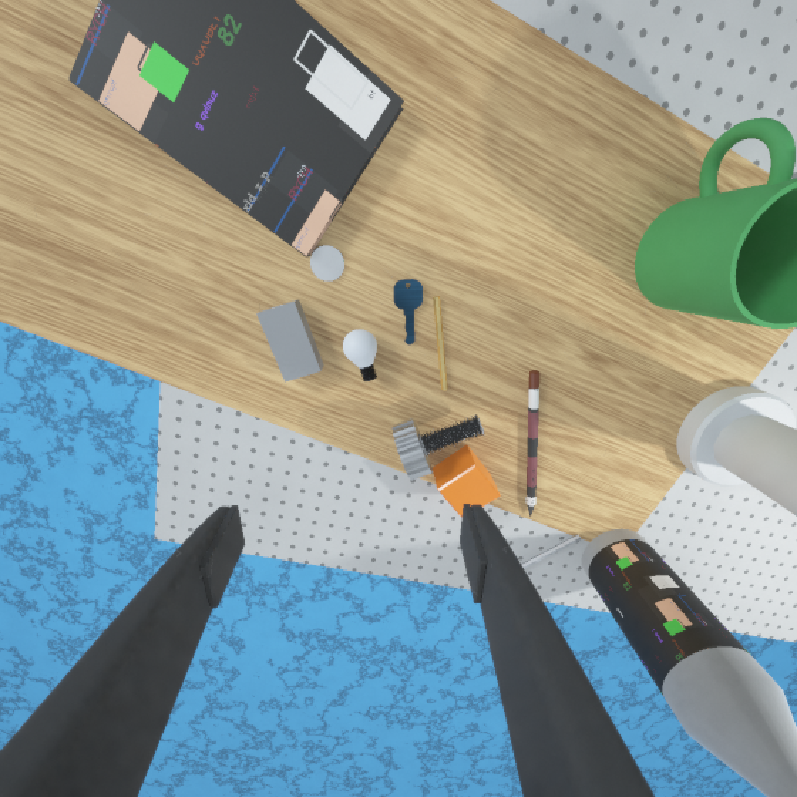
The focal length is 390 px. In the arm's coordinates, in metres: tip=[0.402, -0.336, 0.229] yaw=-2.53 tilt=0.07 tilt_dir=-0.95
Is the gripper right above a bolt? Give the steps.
Bolt: pixel (429, 443)
Where the gripper would land: (372, 360)
Gap right in the image: about 0.047 m
Gap up in the image: about -0.061 m
Image right, in the arm's axes = (cos(yaw), sin(yaw)) = (cos(-2.53), sin(-2.53)) = (-0.819, -0.574)
Image up, in the arm's axes = (-sin(yaw), cos(yaw)) = (0.574, -0.819)
Move = gap right * image right + gap up * image up = 0.047 * (-0.819, -0.574) + (-0.061) * (0.574, -0.819) = (-0.074, 0.023) m
Goal = tip + move = (0.402, -0.336) + (-0.074, 0.023) = (0.328, -0.313) m
Length of the move = sqrt((-0.074)^2 + 0.023^2) = 0.077 m
Lined up (within 0.02 m)? 0.077 >= 0.02, so no
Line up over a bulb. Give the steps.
Bulb: pixel (362, 352)
Where the gripper would land: (372, 360)
Gap right in the image: about -0.007 m
Gap up in the image: about 0.012 m
Image right, in the arm's axes = (cos(yaw), sin(yaw)) = (cos(-2.53), sin(-2.53)) = (-0.819, -0.574)
Image up, in the arm's axes = (-sin(yaw), cos(yaw)) = (0.574, -0.819)
Move = gap right * image right + gap up * image up = -0.007 * (-0.819, -0.574) + 0.012 * (0.574, -0.819) = (0.013, -0.006) m
Goal = tip + move = (0.402, -0.336) + (0.013, -0.006) = (0.415, -0.342) m
Length of the move = sqrt(0.013^2 + (-0.006)^2) = 0.014 m
Already lined up (within 0.02 m)? 0.014 < 0.02, so yes
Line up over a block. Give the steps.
Block: pixel (291, 340)
Where the gripper would land: (372, 360)
Gap right in the image: about -0.060 m
Gap up in the image: about 0.019 m
Image right, in the arm's axes = (cos(yaw), sin(yaw)) = (cos(-2.53), sin(-2.53)) = (-0.819, -0.574)
Image up, in the arm's axes = (-sin(yaw), cos(yaw)) = (0.574, -0.819)
Move = gap right * image right + gap up * image up = -0.060 * (-0.819, -0.574) + 0.019 * (0.574, -0.819) = (0.060, 0.019) m
Goal = tip + move = (0.402, -0.336) + (0.060, 0.019) = (0.462, -0.317) m
Length of the move = sqrt(0.060^2 + 0.019^2) = 0.063 m
Already lined up (within 0.02 m)? 0.063 >= 0.02, so no
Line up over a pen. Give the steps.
Pen: pixel (532, 439)
Where the gripper would land: (372, 360)
Gap right in the image: about 0.140 m
Gap up in the image: about -0.069 m
Image right, in the arm's axes = (cos(yaw), sin(yaw)) = (cos(-2.53), sin(-2.53)) = (-0.819, -0.574)
Image up, in the arm's axes = (-sin(yaw), cos(yaw)) = (0.574, -0.819)
Move = gap right * image right + gap up * image up = 0.140 * (-0.819, -0.574) + (-0.069) * (0.574, -0.819) = (-0.154, -0.024) m
Goal = tip + move = (0.402, -0.336) + (-0.154, -0.024) = (0.248, -0.360) m
Length of the move = sqrt((-0.154)^2 + (-0.024)^2) = 0.156 m
Already lined up (within 0.02 m)? 0.156 >= 0.02, so no
